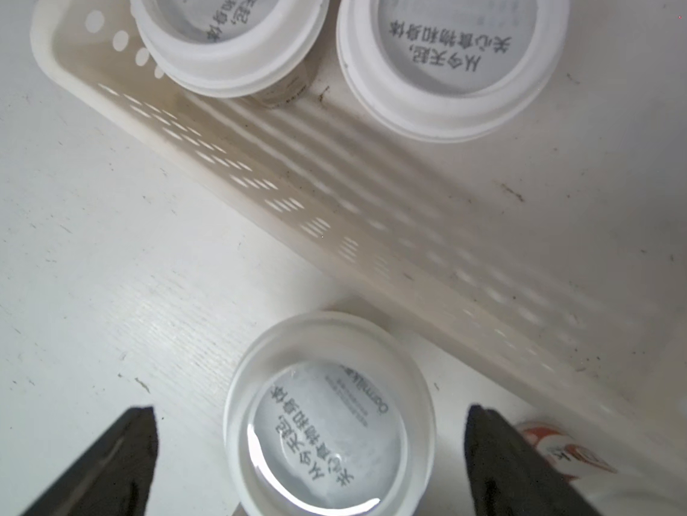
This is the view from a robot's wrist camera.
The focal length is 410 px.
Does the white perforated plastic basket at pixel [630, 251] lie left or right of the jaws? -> right
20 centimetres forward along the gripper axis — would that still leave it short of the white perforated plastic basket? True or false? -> false
